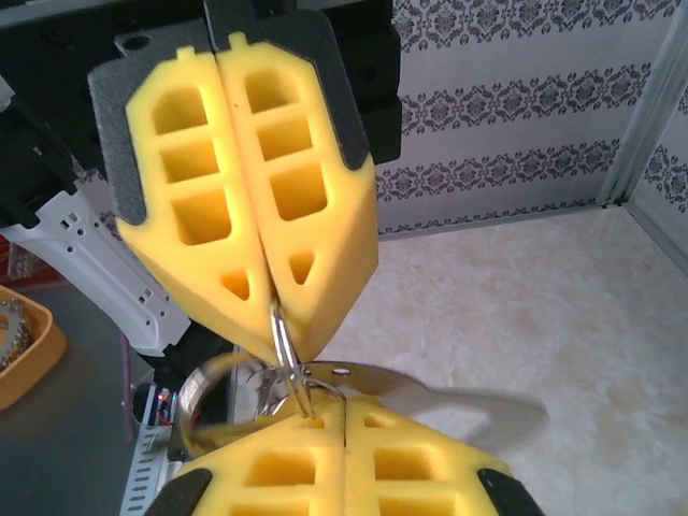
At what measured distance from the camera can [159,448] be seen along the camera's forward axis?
54.9 centimetres

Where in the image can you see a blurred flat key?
(368,377)

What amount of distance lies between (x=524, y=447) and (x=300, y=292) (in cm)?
53.0

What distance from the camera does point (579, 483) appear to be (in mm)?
473

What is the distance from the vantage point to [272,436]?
74 mm

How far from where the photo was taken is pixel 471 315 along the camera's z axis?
0.645 meters

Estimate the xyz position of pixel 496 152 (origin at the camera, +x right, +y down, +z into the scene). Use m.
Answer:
(0.270, -0.196, 0.748)

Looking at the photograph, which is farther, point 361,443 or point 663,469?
point 663,469

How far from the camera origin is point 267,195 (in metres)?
0.081

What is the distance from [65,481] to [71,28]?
0.621 m

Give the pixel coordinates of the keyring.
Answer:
[282,342]

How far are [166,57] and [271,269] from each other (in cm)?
5.2

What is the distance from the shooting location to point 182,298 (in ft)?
0.280

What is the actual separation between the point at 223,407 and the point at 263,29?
56.6 centimetres

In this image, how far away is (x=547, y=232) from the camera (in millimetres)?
752

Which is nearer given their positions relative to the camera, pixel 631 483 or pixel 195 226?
pixel 195 226

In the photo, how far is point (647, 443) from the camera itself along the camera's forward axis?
1.620 feet

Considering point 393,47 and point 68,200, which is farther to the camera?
point 68,200

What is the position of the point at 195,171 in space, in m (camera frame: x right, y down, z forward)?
(-0.031, -0.019, 0.087)
